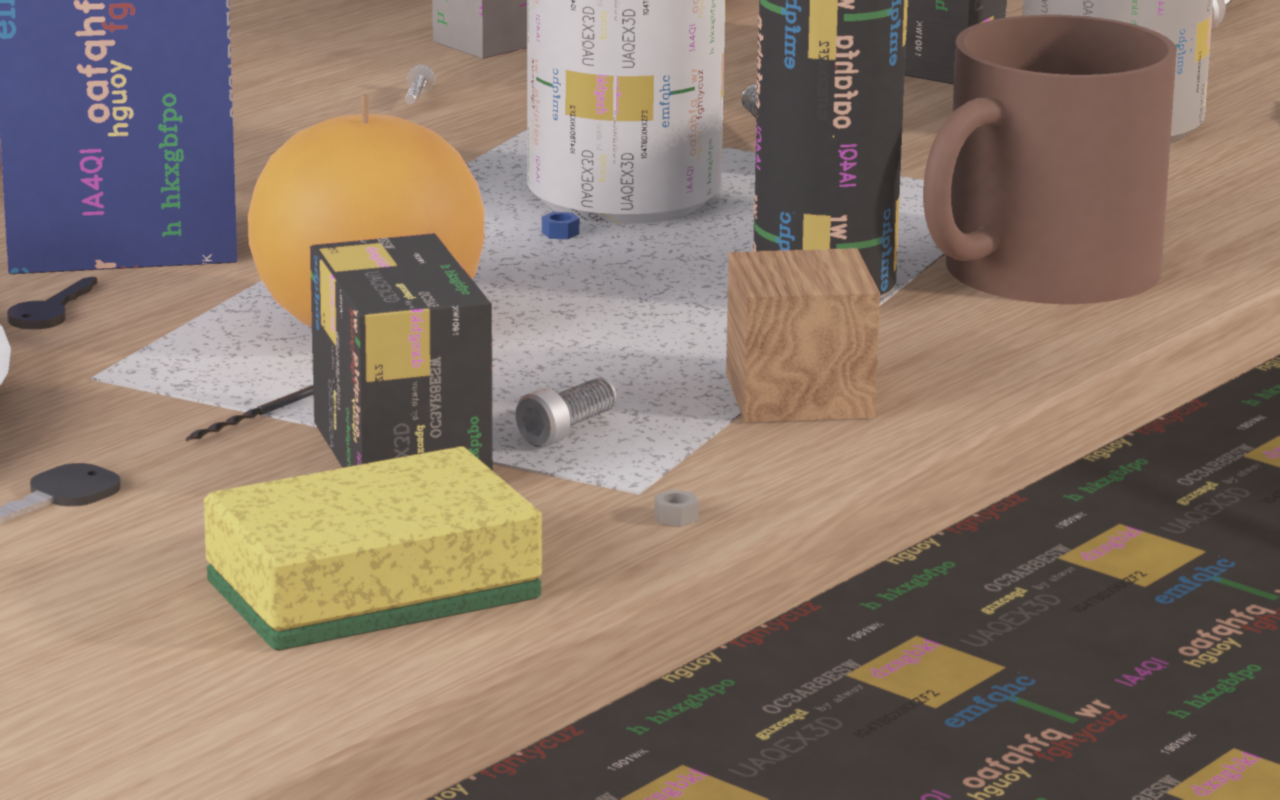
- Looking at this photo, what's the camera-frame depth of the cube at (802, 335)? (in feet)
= 4.0
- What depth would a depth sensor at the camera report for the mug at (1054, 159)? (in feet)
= 4.4
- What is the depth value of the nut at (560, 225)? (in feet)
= 4.6
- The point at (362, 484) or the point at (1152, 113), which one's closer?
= point at (362, 484)
